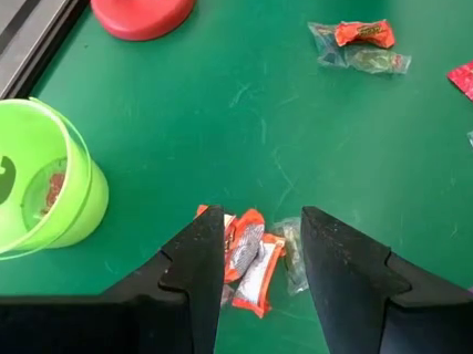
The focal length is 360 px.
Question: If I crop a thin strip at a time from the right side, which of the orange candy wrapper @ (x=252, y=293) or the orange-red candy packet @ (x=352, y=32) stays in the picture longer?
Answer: the orange candy wrapper

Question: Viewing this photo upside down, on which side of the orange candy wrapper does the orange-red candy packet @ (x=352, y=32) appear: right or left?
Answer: left

